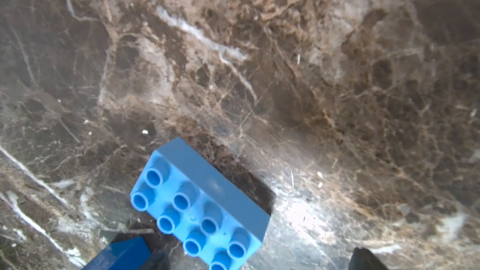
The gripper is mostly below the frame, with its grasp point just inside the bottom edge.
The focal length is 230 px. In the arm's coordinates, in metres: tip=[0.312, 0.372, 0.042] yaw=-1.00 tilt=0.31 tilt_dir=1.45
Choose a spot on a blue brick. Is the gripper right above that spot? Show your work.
Blue brick: pixel (200, 209)
Going straight down, the gripper lands at: (274, 223)
Gap right in the image ≈ -0.032 m
Gap up in the image ≈ 0.012 m
Image right, in the arm's axes = (cos(yaw), sin(yaw)) = (cos(-1.00), sin(-1.00)) = (0.540, -0.841)
Image up, in the arm's axes = (-sin(yaw), cos(yaw)) = (0.841, 0.540)
Move = gap right × image right + gap up × image up = -0.032 × (0.540, -0.841) + 0.012 × (0.841, 0.540) = (-0.007, 0.033) m
Target = tip + move = (0.312, 0.372) + (-0.007, 0.033) = (0.305, 0.405) m
Distance to move = √((-0.007)² + 0.033²) = 0.034 m
Lined up (within 0.02 m)? 0.034 ≥ 0.02, so no
